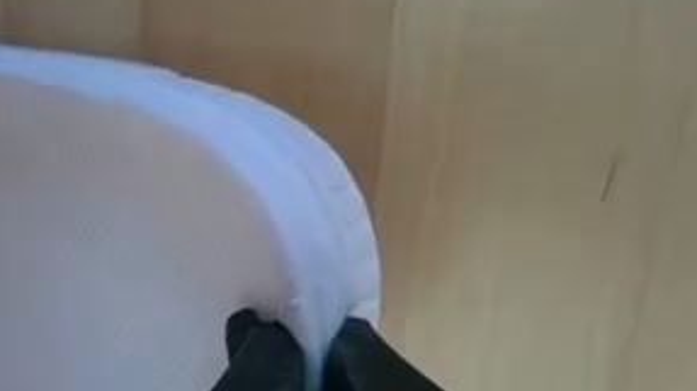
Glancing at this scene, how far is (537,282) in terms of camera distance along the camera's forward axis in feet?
0.468

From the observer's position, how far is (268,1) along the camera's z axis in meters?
0.139

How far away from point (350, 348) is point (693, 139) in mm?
69

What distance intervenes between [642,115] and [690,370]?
4.5 cm

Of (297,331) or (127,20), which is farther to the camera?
(127,20)

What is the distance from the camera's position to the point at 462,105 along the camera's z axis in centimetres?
13.6

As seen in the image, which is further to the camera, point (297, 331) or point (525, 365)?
point (525, 365)

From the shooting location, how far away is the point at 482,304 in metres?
0.146

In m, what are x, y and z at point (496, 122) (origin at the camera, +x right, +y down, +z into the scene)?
(0.024, -0.012, 0.136)

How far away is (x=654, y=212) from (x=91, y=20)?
0.106 m

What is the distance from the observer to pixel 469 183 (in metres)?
0.140

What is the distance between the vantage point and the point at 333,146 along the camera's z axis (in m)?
0.144

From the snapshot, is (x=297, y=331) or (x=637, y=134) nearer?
(x=297, y=331)

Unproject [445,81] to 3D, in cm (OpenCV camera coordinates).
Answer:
(1.6, -1.9, 13.6)

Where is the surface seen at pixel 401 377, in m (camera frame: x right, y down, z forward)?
(0.005, 0.019, 0.084)

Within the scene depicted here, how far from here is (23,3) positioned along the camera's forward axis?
151 mm

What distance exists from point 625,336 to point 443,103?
5.1cm

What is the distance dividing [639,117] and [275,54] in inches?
2.39

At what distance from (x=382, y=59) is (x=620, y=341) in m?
0.063

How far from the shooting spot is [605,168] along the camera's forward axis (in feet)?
0.439

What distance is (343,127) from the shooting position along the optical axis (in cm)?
14.2
